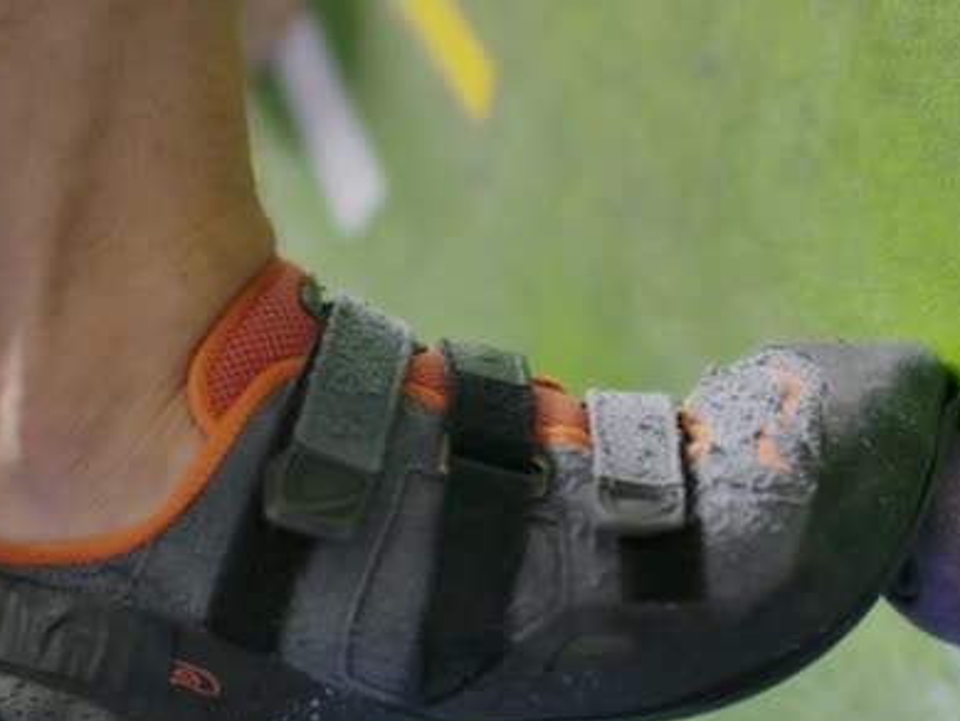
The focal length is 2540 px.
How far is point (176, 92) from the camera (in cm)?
56.2
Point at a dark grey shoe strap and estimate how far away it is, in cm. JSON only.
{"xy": [339, 423], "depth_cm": 55.2}
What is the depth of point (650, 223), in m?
0.768
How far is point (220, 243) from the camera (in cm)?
57.1
